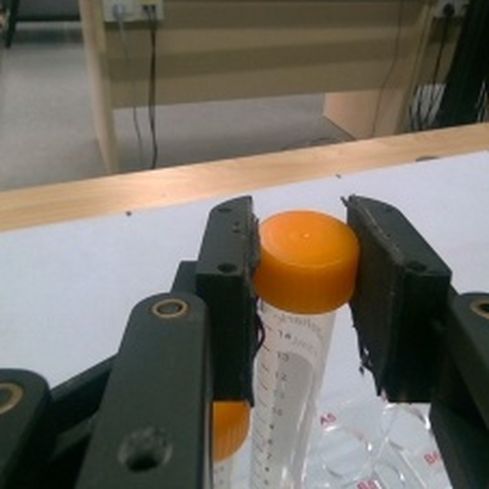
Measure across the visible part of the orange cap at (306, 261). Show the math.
Physical span ≈ 1.8 cm
Opposite edges: (261, 257), (355, 266)
Span in pixels = √((355 − 261)² + (266 − 257)²) = 94 px
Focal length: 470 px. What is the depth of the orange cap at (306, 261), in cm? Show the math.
Distance from the camera = focal length × physical span / span in pixels = 470 × 1.8 / 94 = 9.0 cm
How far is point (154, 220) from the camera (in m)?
0.37
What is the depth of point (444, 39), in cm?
175.7
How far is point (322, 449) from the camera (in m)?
0.22
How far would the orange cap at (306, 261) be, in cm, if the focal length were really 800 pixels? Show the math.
Distance from the camera = focal length × physical span / span in pixels = 800 × 1.8 / 94 = 15.3 cm
